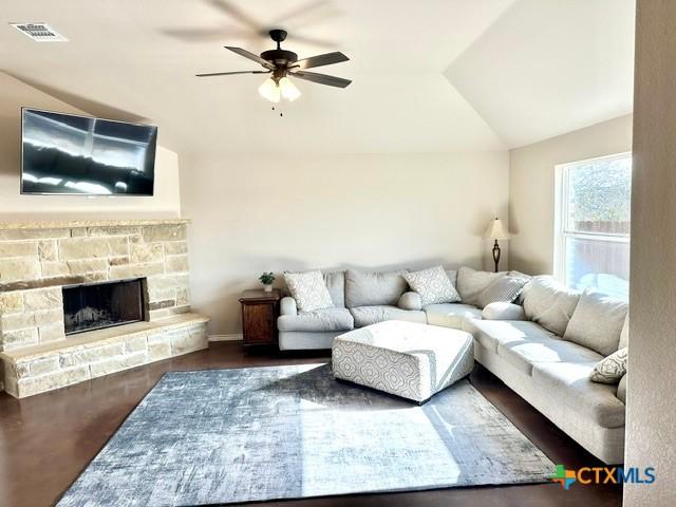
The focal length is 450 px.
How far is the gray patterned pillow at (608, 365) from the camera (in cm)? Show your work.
Endpoints: (590, 379), (627, 352)
Real size ≈ 27.7 cm
Size in the image = √((627 - 590)² + (379 - 352)²) = 46 px
Depth = focal length × real size / size in the image = 450 × 27.7 / 46 = 271.0 cm
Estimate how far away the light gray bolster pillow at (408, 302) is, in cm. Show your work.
Endpoints: (398, 303), (422, 303)
Real size ≈ 27.5 cm
Size in the image = 422 - 398 = 24 px
Depth = focal length × real size / size in the image = 450 × 27.5 / 24 = 515.6 cm
